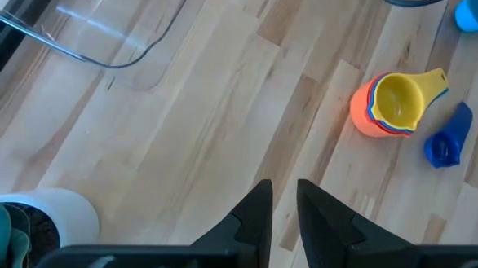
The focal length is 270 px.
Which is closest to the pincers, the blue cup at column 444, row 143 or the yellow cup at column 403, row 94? yellow cup
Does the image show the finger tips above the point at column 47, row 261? yes
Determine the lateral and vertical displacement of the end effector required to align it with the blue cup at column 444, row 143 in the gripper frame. 0.269 m right / 0.078 m down
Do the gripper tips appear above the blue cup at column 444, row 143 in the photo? no
